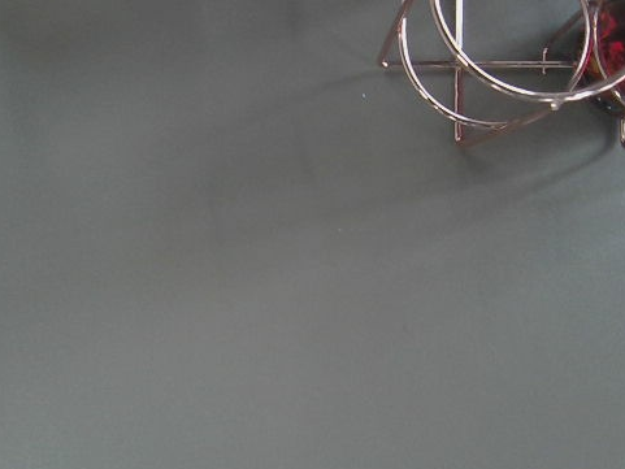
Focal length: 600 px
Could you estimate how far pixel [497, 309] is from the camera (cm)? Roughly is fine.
34 cm.
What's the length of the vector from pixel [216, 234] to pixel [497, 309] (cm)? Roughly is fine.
16 cm.
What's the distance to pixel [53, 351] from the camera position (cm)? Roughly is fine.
33 cm.
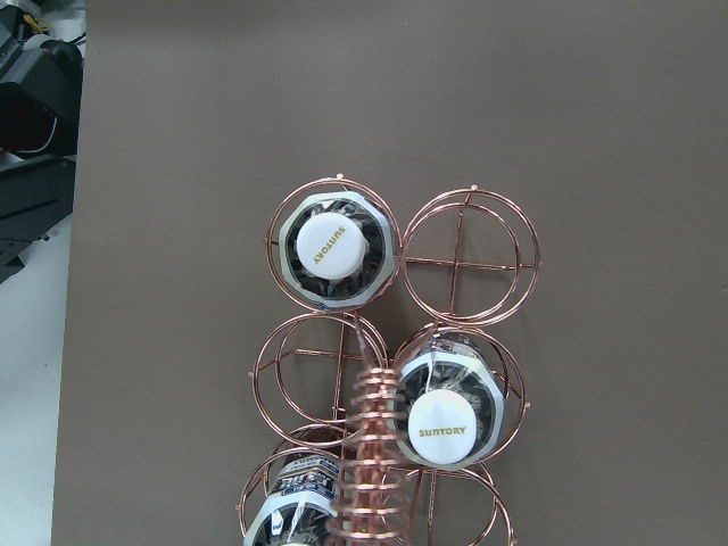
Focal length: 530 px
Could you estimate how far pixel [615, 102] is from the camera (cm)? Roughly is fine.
44 cm.
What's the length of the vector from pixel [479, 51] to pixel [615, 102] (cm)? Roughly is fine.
12 cm.
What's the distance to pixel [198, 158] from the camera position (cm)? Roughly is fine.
46 cm.
